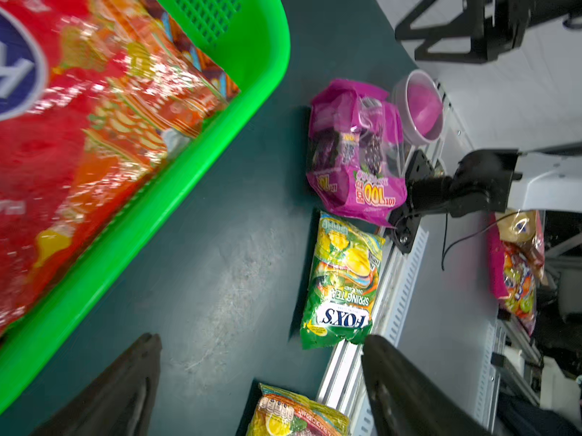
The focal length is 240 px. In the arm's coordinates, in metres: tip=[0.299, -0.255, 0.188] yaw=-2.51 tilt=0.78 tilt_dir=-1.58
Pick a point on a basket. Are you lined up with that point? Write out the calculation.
Basket: pixel (240, 32)
Where the gripper would land if lowered vertically: (173, 287)
Gap right in the picture ≈ 0.039 m
Gap up in the picture ≈ 0.231 m
Picture right, in the arm's axes = (cos(yaw), sin(yaw)) = (cos(-2.51), sin(-2.51)) = (-0.807, -0.590)
Picture up, in the arm's axes = (-sin(yaw), cos(yaw)) = (0.590, -0.807)
Move = gap right × picture right + gap up × picture up = 0.039 × (-0.807, -0.590) + 0.231 × (0.590, -0.807) = (0.105, -0.209) m
Goal = tip + move = (0.299, -0.255) + (0.105, -0.209) = (0.404, -0.464) m
Distance to move = √(0.105² + (-0.209)²) = 0.234 m
Lined up (within 0.02 m)? 0.234 ≥ 0.02, so no
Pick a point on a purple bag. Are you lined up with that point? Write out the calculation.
Purple bag: pixel (354, 153)
Where the gripper would land if lowered vertically: (173, 287)
Gap right in the picture ≈ 0.192 m
Gap up in the picture ≈ 0.143 m
Picture right, in the arm's axes = (cos(yaw), sin(yaw)) = (cos(-2.51), sin(-2.51)) = (-0.807, -0.590)
Picture up, in the arm's axes = (-sin(yaw), cos(yaw)) = (0.590, -0.807)
Move = gap right × picture right + gap up × picture up = 0.192 × (-0.807, -0.590) + 0.143 × (0.590, -0.807) = (-0.071, -0.229) m
Goal = tip + move = (0.299, -0.255) + (-0.071, -0.229) = (0.228, -0.484) m
Distance to move = √((-0.071)² + (-0.229)²) = 0.240 m
Lined up (within 0.02 m)? 0.240 ≥ 0.02, so no
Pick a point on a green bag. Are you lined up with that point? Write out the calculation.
Green bag: pixel (344, 273)
Where the gripper would land if lowered vertically: (173, 287)
Gap right in the picture ≈ 0.210 m
Gap up in the picture ≈ 0.005 m
Picture right, in the arm's axes = (cos(yaw), sin(yaw)) = (cos(-2.51), sin(-2.51)) = (-0.807, -0.590)
Picture up, in the arm's axes = (-sin(yaw), cos(yaw)) = (0.590, -0.807)
Move = gap right × picture right + gap up × picture up = 0.210 × (-0.807, -0.590) + 0.005 × (0.590, -0.807) = (-0.167, -0.128) m
Goal = tip + move = (0.299, -0.255) + (-0.167, -0.128) = (0.132, -0.383) m
Distance to move = √((-0.167)² + (-0.128)²) = 0.210 m
Lined up (within 0.02 m)? 0.210 ≥ 0.02, so no
